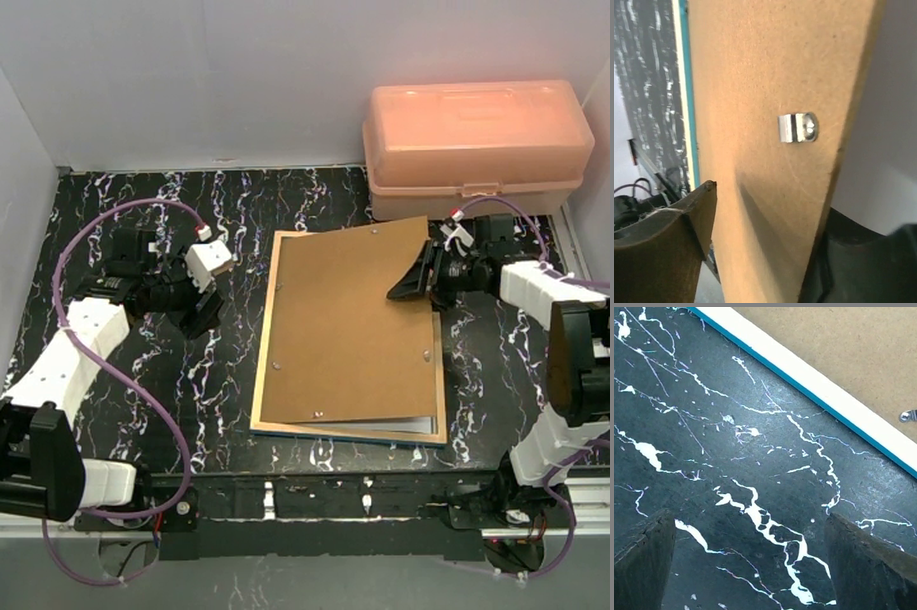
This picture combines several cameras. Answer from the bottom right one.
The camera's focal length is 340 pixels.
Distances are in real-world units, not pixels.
Operator: Tell me the distance between pixel (818, 609) and pixel (693, 458).
Robot: 154 mm.
Operator: Along the viewing direction, how far away is pixel (756, 458)?
Robot: 266 mm.
Operator: Please report the distance between the lens and pixel (818, 609).
Robot: 262 mm.
Operator: Tell me the distance between the camera and pixel (697, 473).
Robot: 267 mm.
Operator: Estimate the camera's range to pixel (693, 458).
Robot: 267 mm.
Operator: What is the depth value of pixel (788, 568)?
Robot: 264 mm.
